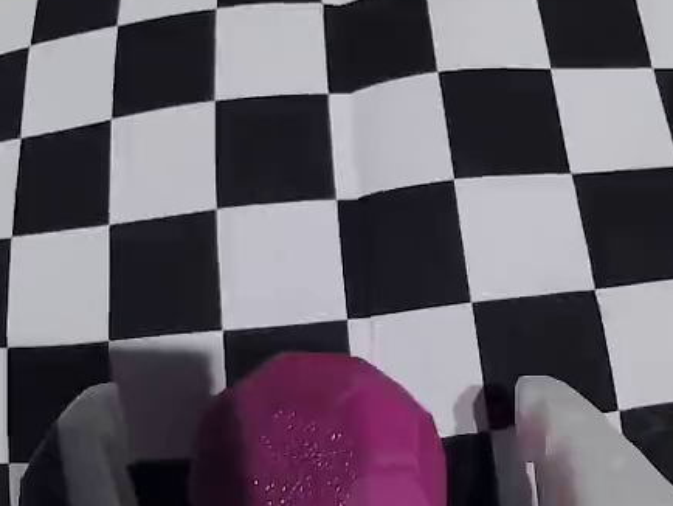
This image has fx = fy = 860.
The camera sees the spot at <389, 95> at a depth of 14.5 cm.
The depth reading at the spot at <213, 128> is 14.7 cm.
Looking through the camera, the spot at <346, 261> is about 13.7 cm away.
